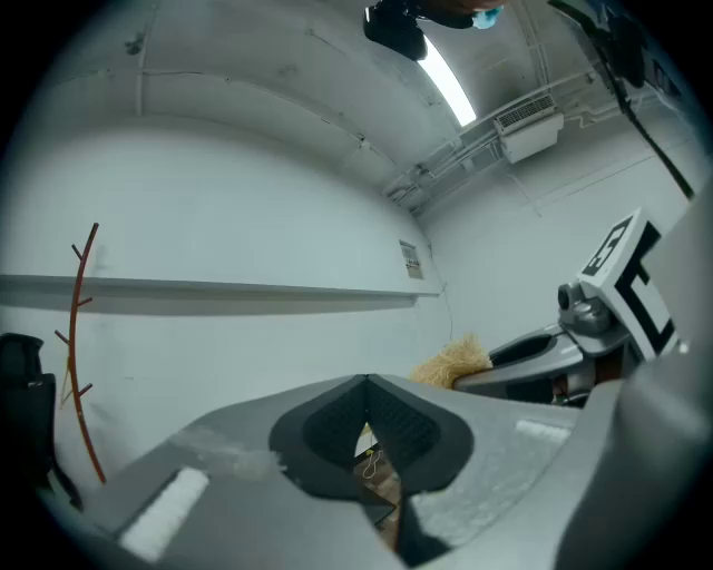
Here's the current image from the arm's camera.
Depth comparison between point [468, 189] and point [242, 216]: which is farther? point [468, 189]
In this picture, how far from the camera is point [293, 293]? 1.17 metres
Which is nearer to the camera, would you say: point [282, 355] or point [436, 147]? point [282, 355]
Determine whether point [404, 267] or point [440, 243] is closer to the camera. point [404, 267]
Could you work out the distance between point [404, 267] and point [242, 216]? 1.72 metres
